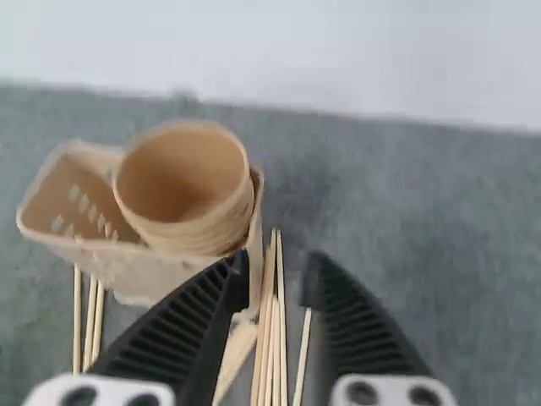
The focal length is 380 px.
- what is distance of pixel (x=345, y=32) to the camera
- Around 39.1 centimetres.
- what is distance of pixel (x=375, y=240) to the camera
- Around 39.9 centimetres.
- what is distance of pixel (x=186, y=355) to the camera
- Around 8.5 centimetres.
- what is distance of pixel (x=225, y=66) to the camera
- Around 44.8 centimetres.
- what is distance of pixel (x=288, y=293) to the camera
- Around 37.2 centimetres.
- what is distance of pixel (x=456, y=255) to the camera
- Around 39.0 centimetres.
